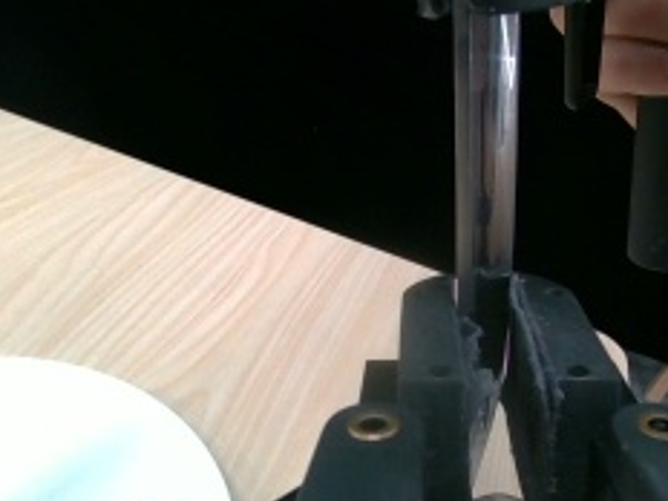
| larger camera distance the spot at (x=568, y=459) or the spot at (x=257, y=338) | the spot at (x=257, y=338) |
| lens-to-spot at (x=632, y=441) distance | 62 millimetres |
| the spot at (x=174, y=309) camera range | 380 millimetres |
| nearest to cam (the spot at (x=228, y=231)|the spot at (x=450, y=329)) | the spot at (x=450, y=329) |
